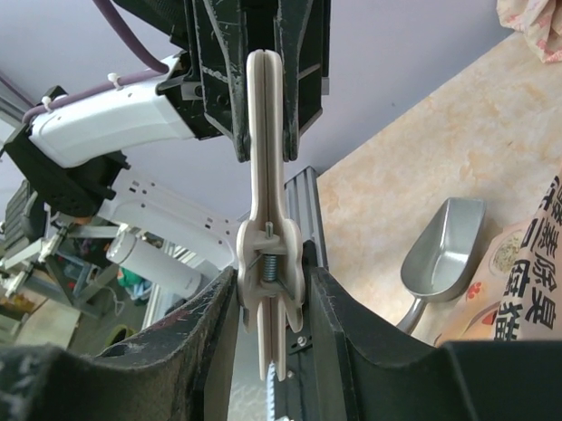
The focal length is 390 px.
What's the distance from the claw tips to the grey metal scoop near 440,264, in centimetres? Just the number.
39

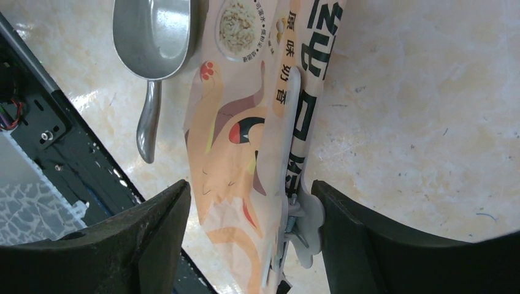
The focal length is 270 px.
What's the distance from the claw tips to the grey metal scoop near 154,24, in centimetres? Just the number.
22

